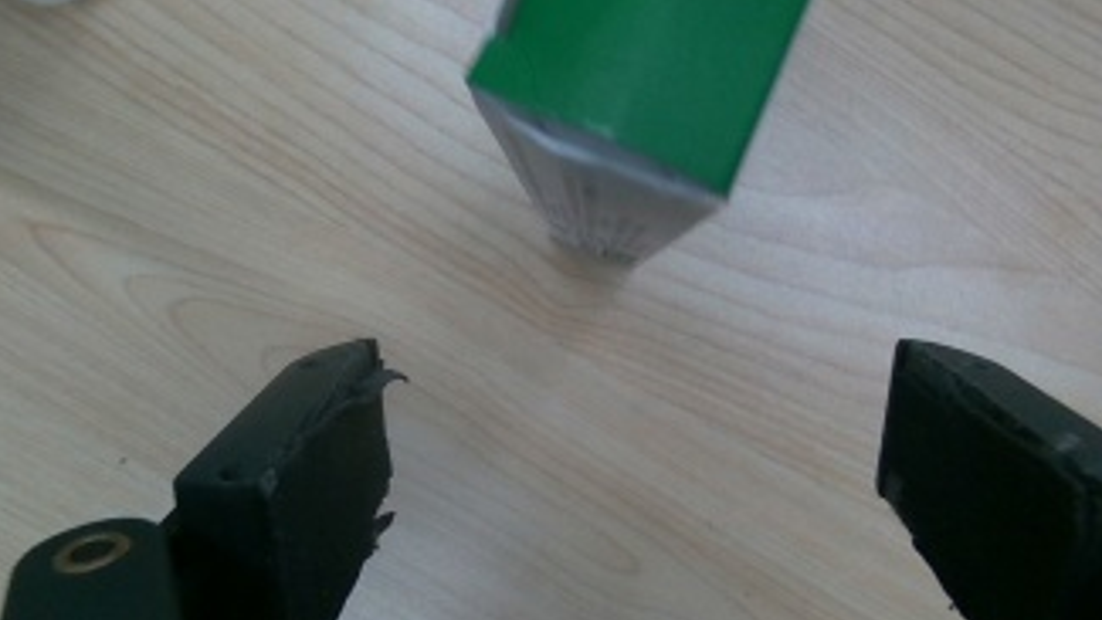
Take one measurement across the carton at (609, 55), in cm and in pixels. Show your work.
Real span ≈ 2.5 cm
Edges: (501, 10), (757, 117)
Span in pixels = √((757 - 501)² + (117 - 10)²) = 277 px
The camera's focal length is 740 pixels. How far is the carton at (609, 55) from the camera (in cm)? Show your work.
Distance = focal length · real span / span in pixels = 740 · 2.5 / 277 = 6.7 cm
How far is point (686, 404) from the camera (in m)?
0.212
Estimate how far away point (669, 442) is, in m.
0.213
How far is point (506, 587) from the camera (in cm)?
21.6
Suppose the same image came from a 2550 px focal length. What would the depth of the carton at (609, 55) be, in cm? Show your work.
Distance = focal length · real span / span in pixels = 2550 · 2.5 / 277 = 23.0 cm
